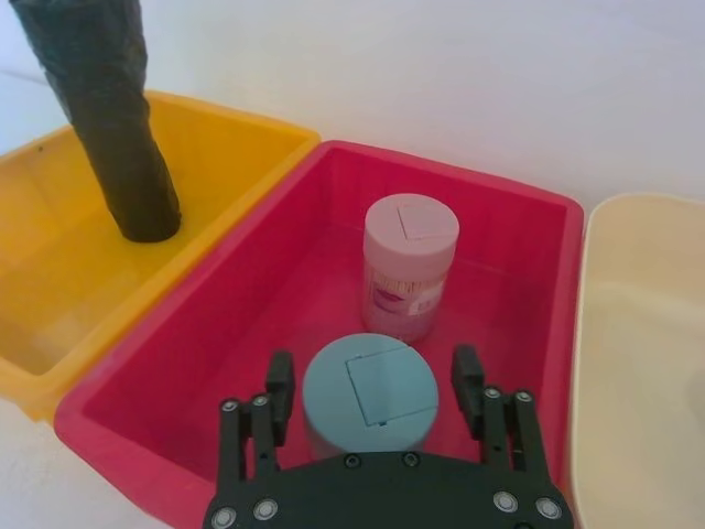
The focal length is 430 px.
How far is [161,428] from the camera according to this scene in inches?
9.08

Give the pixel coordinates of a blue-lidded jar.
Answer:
[369,393]

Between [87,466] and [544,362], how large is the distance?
241 mm

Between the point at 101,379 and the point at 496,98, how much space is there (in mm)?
306

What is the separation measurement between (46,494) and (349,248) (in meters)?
0.24

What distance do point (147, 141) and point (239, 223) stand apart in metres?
0.11

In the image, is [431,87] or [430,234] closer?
[430,234]

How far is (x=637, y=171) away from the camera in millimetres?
309

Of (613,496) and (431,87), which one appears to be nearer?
(613,496)

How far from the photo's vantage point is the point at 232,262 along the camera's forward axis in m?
0.25

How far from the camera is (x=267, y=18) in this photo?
36.2 centimetres

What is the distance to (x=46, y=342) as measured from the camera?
291mm

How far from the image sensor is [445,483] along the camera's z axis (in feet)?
0.34

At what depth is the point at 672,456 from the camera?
23.6 cm

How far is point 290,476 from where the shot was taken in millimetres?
107

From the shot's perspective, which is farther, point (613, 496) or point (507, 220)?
point (507, 220)

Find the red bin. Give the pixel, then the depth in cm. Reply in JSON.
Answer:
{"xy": [220, 331], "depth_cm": 26.1}

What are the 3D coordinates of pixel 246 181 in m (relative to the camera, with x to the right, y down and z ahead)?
(-0.099, -0.076, 0.396)

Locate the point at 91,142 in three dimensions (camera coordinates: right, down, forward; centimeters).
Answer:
(-17.5, -8.1, 28.6)
